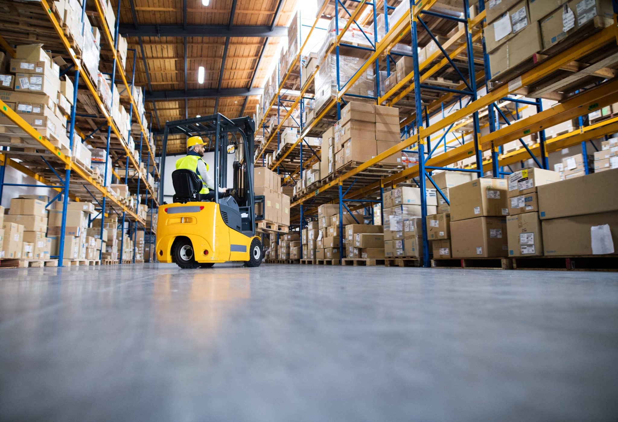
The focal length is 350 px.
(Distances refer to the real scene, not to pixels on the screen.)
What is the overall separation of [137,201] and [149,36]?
571cm

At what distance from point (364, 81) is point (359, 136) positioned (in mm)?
2258

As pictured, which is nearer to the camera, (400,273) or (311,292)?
(311,292)

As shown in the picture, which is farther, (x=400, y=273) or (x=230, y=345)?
(x=400, y=273)

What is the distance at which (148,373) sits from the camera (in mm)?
479

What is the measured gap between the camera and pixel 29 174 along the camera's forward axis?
7176 mm

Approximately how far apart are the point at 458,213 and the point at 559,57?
209 cm

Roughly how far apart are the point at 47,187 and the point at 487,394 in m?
8.46

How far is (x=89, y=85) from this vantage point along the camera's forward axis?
267 inches

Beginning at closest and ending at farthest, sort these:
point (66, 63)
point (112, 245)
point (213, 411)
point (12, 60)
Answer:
point (213, 411) → point (12, 60) → point (66, 63) → point (112, 245)

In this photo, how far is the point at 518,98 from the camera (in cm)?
952

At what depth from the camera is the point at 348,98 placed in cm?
845

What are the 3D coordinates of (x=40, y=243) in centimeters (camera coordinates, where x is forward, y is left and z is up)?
(604, 461, -55)

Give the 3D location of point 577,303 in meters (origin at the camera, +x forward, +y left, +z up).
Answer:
(1.10, -0.84, -0.29)

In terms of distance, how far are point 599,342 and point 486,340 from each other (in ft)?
0.62

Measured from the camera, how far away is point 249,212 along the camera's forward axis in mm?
5996

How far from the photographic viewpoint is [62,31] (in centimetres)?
530

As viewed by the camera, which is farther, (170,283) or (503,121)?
(503,121)

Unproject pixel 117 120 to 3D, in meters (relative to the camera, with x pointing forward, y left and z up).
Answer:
(8.86, 4.83, 2.28)

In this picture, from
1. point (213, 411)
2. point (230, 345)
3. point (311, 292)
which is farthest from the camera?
point (311, 292)

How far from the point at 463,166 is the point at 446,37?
192 inches

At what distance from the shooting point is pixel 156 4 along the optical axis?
35.2ft

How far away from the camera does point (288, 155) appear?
43.1 ft
